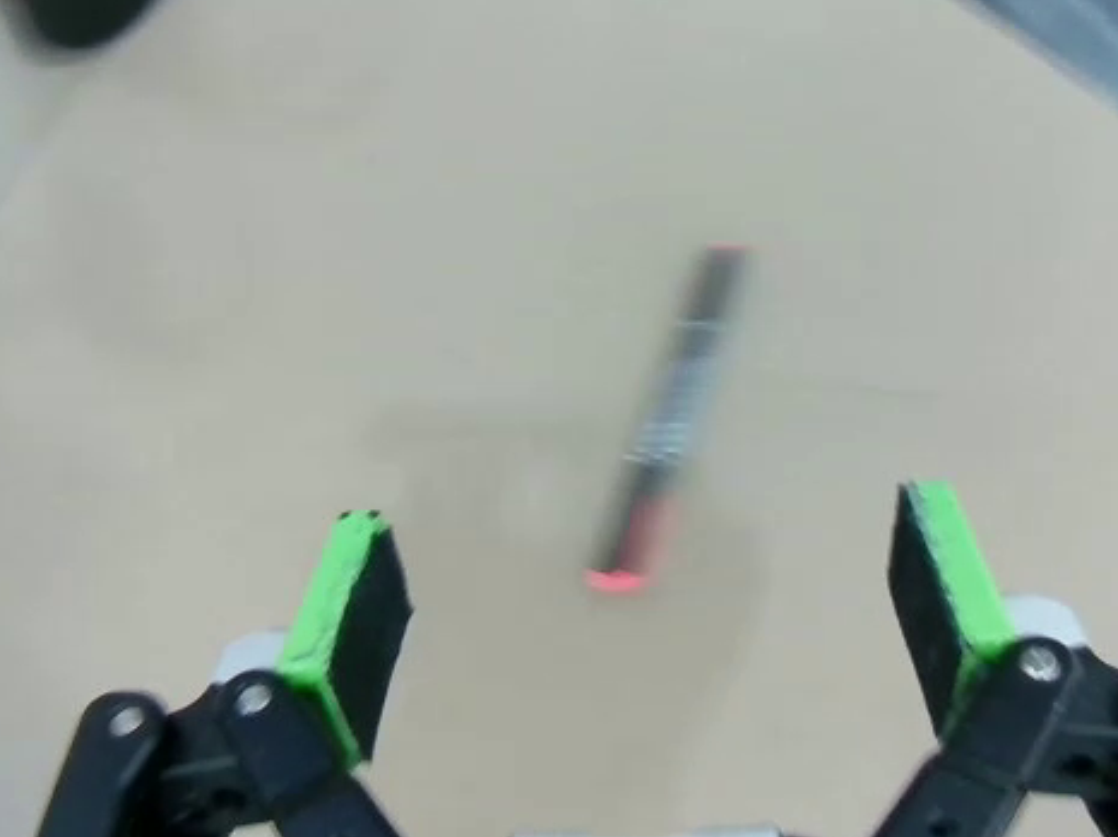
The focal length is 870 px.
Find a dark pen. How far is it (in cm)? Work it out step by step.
Pixel: (674, 417)
Edge pixels: (611, 588), (729, 247)
Apparent span = √((729 − 611)² + (588 − 247)²) = 361 px
Actual span ≈ 13.4 cm
Distance = focal length × actual span ÷ apparent span = 870 × 13.4 ÷ 361 = 32.3 cm
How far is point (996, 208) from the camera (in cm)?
36.2
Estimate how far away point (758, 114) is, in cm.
34.4
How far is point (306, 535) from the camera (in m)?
0.282
